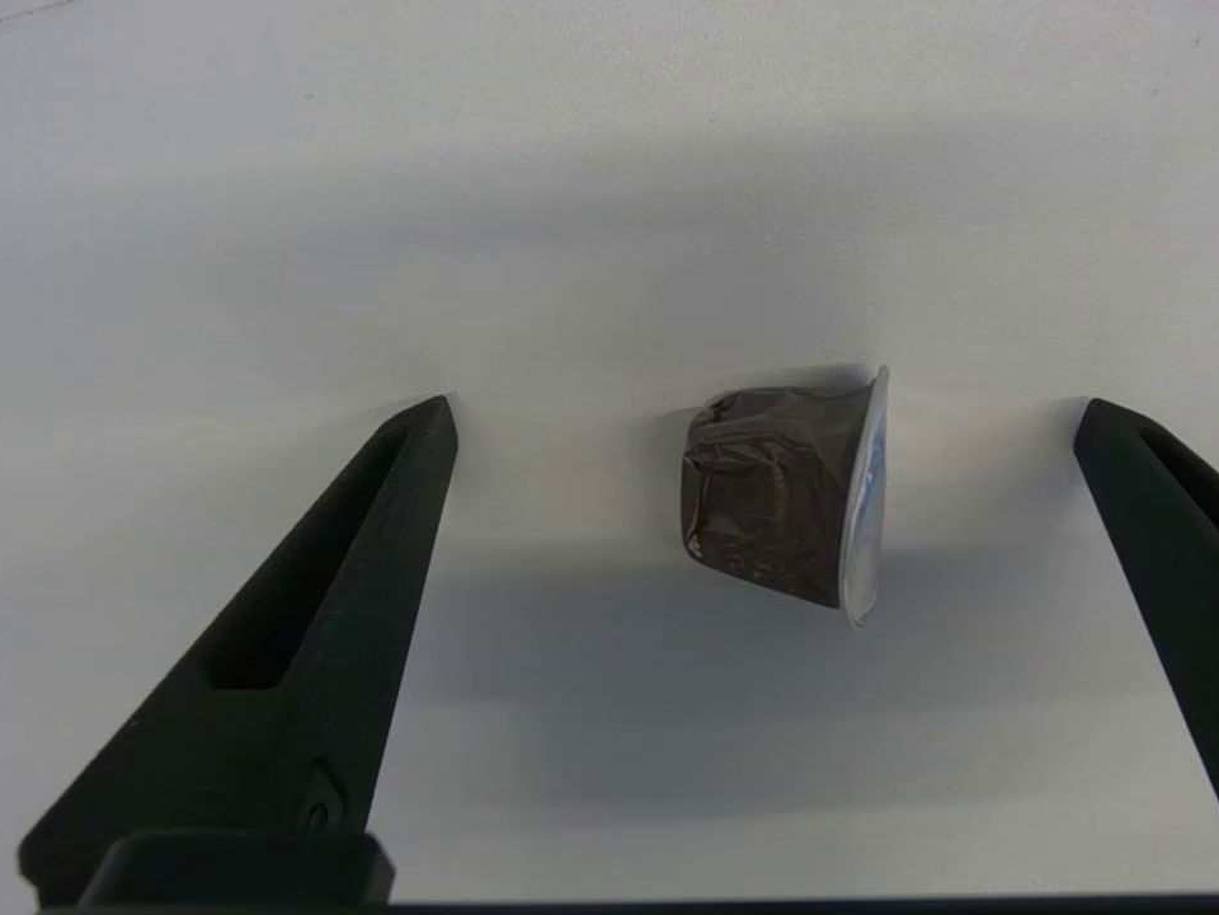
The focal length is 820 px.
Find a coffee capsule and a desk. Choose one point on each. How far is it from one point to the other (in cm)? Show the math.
Coffee capsule: at (787, 496), depth ≈ 10.8 cm
Desk: at (704, 154), depth ≈ 11.2 cm
Difference in the image plane ≈ 4.8 cm
Depth difference = 11.2 - 10.8 = 0.4 cm
Distance = √(difference in the image plane² + depth difference²) = √(4.8² + 0.4²) = 4.8 cm
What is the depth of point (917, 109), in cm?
11.0
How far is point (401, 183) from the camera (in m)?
0.112
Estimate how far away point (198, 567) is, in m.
0.130
